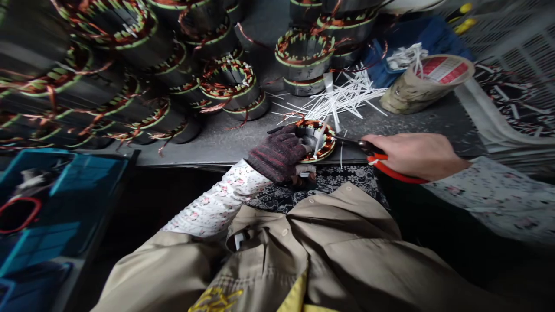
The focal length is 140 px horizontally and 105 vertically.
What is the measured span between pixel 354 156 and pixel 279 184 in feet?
1.121

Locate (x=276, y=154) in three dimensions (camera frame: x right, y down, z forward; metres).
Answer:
(0.002, -0.005, 0.213)

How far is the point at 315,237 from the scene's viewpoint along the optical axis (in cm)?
22.4

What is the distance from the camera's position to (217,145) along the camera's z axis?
0.351 metres

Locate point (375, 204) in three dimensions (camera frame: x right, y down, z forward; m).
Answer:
(0.259, 0.165, 0.351)

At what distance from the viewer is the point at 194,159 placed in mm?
351

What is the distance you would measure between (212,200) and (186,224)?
62 mm

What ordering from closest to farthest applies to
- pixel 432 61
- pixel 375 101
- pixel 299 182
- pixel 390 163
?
pixel 390 163
pixel 432 61
pixel 375 101
pixel 299 182

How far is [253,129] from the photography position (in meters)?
0.350

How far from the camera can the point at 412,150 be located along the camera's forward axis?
189mm

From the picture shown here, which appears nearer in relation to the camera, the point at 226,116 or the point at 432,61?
the point at 432,61

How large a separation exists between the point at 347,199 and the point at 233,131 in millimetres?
395

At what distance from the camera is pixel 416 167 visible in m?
0.194

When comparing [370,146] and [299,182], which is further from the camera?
[299,182]

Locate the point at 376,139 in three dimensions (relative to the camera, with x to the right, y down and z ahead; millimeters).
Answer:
(165, -38, 220)

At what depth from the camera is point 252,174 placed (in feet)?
0.696

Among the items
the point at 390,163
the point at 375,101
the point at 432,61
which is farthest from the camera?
the point at 375,101

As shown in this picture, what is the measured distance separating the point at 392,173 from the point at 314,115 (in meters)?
0.224

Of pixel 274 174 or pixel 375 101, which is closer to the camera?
pixel 274 174

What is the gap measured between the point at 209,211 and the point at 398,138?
33.4 cm

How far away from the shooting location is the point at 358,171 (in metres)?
0.400

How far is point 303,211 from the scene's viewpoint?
1.102 feet

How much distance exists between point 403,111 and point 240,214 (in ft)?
1.870
